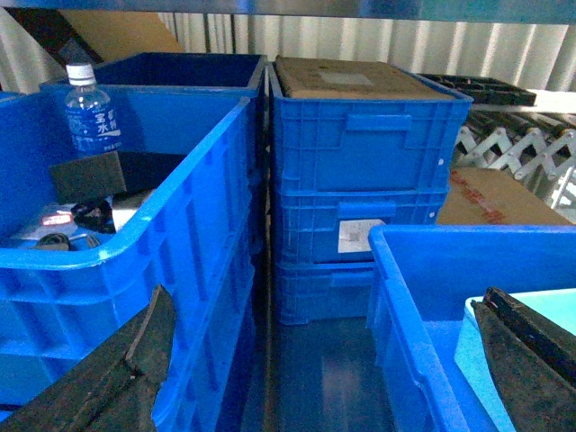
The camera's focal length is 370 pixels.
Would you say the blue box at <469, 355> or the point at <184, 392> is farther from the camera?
The blue box at <469, 355>.
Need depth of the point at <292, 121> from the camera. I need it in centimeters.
56.8 cm.
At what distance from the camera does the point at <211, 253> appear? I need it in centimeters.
41.1 cm.
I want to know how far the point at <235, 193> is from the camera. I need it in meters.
0.508 m.
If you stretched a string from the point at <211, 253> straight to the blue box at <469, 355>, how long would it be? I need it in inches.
13.6 in.
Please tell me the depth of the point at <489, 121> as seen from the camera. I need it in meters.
1.150 m.
